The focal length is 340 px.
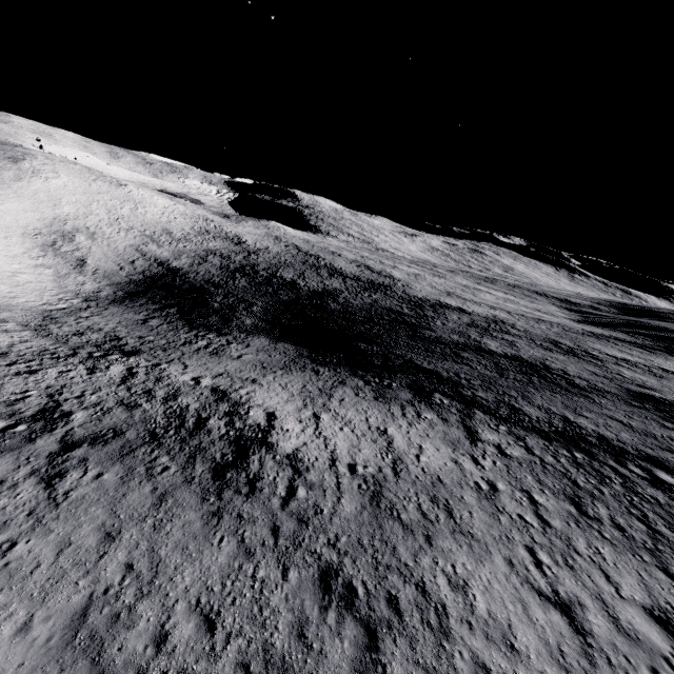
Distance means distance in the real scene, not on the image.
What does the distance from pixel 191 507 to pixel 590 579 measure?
1367cm

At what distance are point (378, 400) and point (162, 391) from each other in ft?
47.9

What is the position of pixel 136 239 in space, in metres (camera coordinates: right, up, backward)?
(-43.87, 21.30, -73.69)

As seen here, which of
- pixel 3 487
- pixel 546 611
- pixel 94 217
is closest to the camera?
pixel 546 611

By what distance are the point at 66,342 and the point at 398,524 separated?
1256 inches

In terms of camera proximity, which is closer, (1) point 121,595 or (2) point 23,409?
(1) point 121,595

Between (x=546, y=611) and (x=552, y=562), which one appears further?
(x=552, y=562)

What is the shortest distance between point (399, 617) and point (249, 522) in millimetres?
5321

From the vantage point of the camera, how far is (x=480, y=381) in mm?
31156

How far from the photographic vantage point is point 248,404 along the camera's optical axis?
21.2m

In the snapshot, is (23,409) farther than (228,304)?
No

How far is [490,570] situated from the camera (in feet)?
35.9

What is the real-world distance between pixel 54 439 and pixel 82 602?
880 cm

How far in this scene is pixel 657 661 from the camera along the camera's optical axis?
8.95 meters

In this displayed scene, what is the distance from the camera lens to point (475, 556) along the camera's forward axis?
37.4ft

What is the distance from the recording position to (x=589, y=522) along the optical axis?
14.1m

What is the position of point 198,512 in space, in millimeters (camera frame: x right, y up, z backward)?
(-4690, -5939, -11414)

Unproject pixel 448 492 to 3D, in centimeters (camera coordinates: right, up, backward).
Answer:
(485, -678, -1472)

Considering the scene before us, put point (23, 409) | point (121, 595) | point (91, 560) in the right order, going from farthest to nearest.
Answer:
point (23, 409) → point (91, 560) → point (121, 595)

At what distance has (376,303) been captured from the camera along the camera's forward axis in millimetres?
63031

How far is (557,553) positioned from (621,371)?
3879cm

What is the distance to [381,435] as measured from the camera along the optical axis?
19.2 m

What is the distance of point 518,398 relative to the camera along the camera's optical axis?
28062 millimetres
